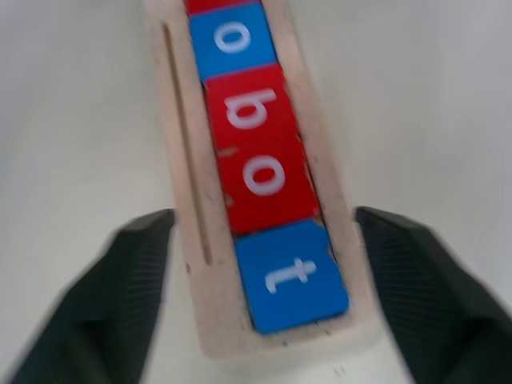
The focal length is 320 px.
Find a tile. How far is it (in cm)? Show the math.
Pixel: (294, 287)
Edges: (278, 228), (304, 323)
Span in the image = √((304 - 278)² + (323 - 228)²) = 98 px
Physical span ≈ 3.1 cm
Depth = focal length × physical span / span in the image = 320 × 3.1 / 98 = 10.1 cm
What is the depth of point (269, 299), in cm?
10.2
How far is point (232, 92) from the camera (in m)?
0.124
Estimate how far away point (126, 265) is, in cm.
6.7
